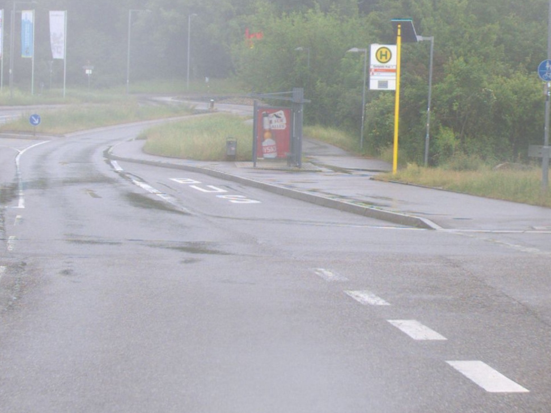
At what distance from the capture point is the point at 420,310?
1702cm

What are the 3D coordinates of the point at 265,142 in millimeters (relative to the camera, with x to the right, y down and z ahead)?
(-393, -2386, 73064)

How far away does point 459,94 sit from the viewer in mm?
66178

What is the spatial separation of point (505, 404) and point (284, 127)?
190 ft

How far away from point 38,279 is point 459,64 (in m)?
50.1

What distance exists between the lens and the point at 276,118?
68889mm

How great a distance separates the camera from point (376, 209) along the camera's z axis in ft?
118

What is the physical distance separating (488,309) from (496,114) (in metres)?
50.9

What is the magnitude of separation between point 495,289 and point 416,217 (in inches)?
540

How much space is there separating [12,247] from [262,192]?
1969cm

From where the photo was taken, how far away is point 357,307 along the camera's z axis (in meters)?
17.5

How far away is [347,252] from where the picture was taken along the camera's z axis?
24591 mm

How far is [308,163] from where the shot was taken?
64619 mm

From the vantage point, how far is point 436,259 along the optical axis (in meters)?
23.3

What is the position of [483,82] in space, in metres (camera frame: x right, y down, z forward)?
(7.22, -4.27, 67.38)

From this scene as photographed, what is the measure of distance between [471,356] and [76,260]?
10.1 meters

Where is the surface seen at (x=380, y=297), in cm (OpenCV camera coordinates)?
(99, 85, 1833)

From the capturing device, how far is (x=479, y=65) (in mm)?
67010
